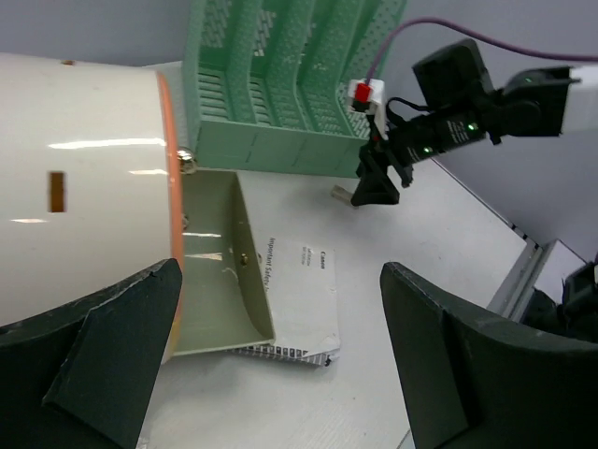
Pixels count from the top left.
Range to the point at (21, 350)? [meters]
That's 0.064 meters.
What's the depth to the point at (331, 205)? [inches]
23.9 inches from the camera.
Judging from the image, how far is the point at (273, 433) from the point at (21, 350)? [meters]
Approximately 0.366 meters.
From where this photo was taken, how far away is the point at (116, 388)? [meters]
Looks like 0.098 meters.
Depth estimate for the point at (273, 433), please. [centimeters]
It's 37.6 centimeters away.
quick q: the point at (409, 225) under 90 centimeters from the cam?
yes
